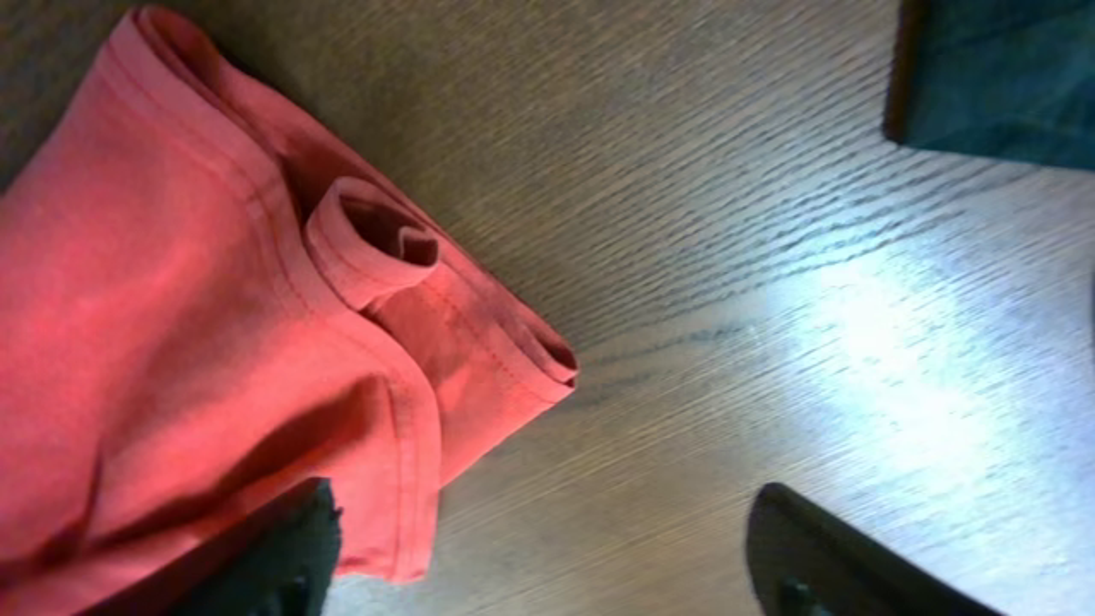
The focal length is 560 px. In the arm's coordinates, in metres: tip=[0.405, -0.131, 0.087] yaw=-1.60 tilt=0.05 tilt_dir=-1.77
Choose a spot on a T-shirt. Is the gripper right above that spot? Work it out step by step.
T-shirt: at (264, 339)
Spot straight below the gripper: (530, 291)
Offset right in the picture ≈ -0.080 m
Offset up in the picture ≈ -0.007 m
Picture right, in the arm's axes = (cos(yaw), sin(yaw)) = (cos(-1.60), sin(-1.60)) = (-0.029, -1.000)
Picture up, in the arm's axes = (-sin(yaw), cos(yaw)) = (1.000, -0.029)
Move = offset right · picture right + offset up · picture up = -0.080 · (-0.029, -1.000) + (-0.007) · (1.000, -0.029) = (-0.005, 0.080) m
New position = tip + move = (0.405, -0.131) + (-0.005, 0.080) = (0.400, -0.051) m
Length of the move = √((-0.005)² + 0.080²) = 0.080 m
Lined up (within 0.02 m)? 0.080 ≥ 0.02, so no
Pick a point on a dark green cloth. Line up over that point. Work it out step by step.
Dark green cloth: at (998, 91)
Spot straight below the gripper: (530, 291)
Offset right in the picture ≈ 0.128 m
Offset up in the picture ≈ 0.063 m
Picture right, in the arm's axes = (cos(yaw), sin(yaw)) = (cos(-1.60), sin(-1.60)) = (-0.029, -1.000)
Picture up, in the arm's axes = (-sin(yaw), cos(yaw)) = (1.000, -0.029)
Move = offset right · picture right + offset up · picture up = 0.128 · (-0.029, -1.000) + 0.063 · (1.000, -0.029) = (0.059, -0.130) m
New position = tip + move = (0.405, -0.131) + (0.059, -0.130) = (0.464, -0.261) m
Length of the move = √(0.059² + (-0.130)²) = 0.143 m
Already lined up (within 0.02 m)? 0.143 ≥ 0.02, so no
